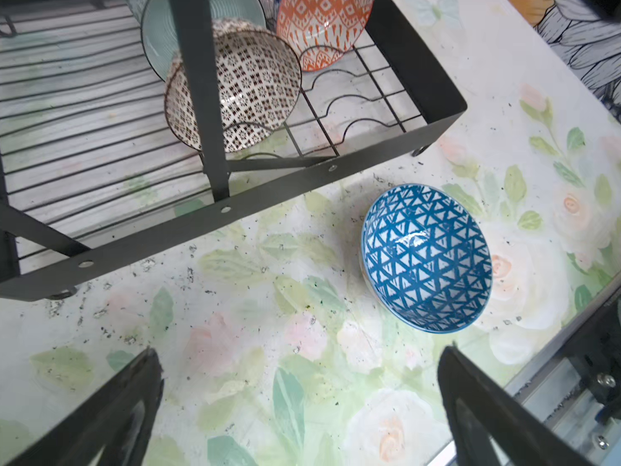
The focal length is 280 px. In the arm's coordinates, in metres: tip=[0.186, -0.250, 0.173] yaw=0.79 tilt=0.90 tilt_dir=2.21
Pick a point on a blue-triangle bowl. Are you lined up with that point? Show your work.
Blue-triangle bowl: pixel (427, 258)
Spot straight below the gripper: (264, 352)
Offset right in the image: about 0.156 m
Offset up in the image: about 0.077 m
Image right, in the arm's axes = (cos(yaw), sin(yaw)) = (cos(0.79), sin(0.79)) = (0.704, 0.710)
Image up, in the arm's axes = (-sin(yaw), cos(yaw)) = (-0.710, 0.704)
Move = offset right * image right + offset up * image up = 0.156 * (0.704, 0.710) + 0.077 * (-0.710, 0.704) = (0.055, 0.165) m
Target = tip + move = (0.186, -0.250) + (0.055, 0.165) = (0.241, -0.085) m
Distance to move = sqrt(0.055^2 + 0.165^2) = 0.174 m
Lined up (within 0.02 m)? 0.174 >= 0.02, so no
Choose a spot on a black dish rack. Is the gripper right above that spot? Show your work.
Black dish rack: pixel (427, 75)
Spot straight below the gripper: (264, 352)
Offset right in the image: about 0.165 m
Offset up in the image: about 0.257 m
Image right, in the arm's axes = (cos(yaw), sin(yaw)) = (cos(0.79), sin(0.79)) = (0.704, 0.710)
Image up, in the arm's axes = (-sin(yaw), cos(yaw)) = (-0.710, 0.704)
Move = offset right * image right + offset up * image up = 0.165 * (0.704, 0.710) + 0.257 * (-0.710, 0.704) = (-0.066, 0.298) m
Target = tip + move = (0.186, -0.250) + (-0.066, 0.298) = (0.120, 0.048) m
Distance to move = sqrt((-0.066)^2 + 0.298^2) = 0.305 m
Lined up (within 0.02 m)? 0.305 >= 0.02, so no
